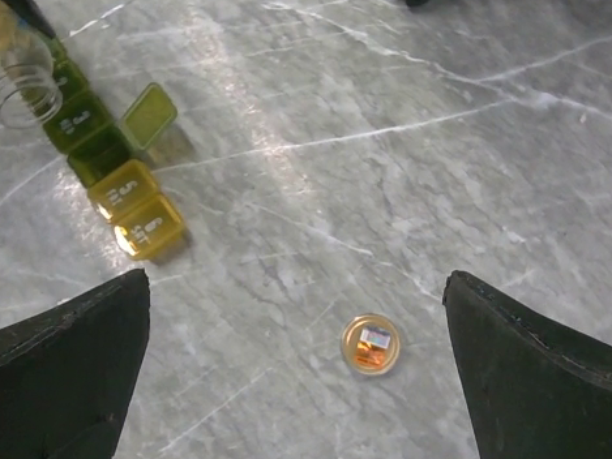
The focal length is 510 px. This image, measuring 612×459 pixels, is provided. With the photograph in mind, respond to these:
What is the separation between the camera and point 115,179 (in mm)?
334

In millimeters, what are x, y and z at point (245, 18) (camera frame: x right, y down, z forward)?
(-44, -156, 378)

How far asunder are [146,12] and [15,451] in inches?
14.27

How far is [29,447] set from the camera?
9.0 centimetres

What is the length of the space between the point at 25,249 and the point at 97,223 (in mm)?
52

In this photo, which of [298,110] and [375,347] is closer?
[375,347]

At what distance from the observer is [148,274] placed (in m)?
0.350

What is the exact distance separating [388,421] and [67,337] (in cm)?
27.2

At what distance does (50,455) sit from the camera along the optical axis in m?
0.097

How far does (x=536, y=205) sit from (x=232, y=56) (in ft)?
0.792

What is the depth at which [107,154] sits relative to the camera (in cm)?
34.7

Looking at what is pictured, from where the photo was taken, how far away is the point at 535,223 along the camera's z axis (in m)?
0.351

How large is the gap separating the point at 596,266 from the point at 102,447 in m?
0.335

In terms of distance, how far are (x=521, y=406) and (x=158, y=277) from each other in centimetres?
29.0

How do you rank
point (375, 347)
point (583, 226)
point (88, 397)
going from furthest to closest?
1. point (583, 226)
2. point (375, 347)
3. point (88, 397)

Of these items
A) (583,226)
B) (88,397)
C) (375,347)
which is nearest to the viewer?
(88,397)

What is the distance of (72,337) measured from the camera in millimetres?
104

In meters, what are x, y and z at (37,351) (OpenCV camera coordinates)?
(-0.048, 0.022, 0.092)

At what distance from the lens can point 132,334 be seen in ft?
0.449

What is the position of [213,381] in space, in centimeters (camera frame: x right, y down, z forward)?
(-6.1, 10.0, 33.9)

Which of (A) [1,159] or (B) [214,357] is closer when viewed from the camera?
(B) [214,357]

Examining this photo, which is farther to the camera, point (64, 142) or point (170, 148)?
point (170, 148)

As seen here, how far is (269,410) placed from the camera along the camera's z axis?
33.6cm
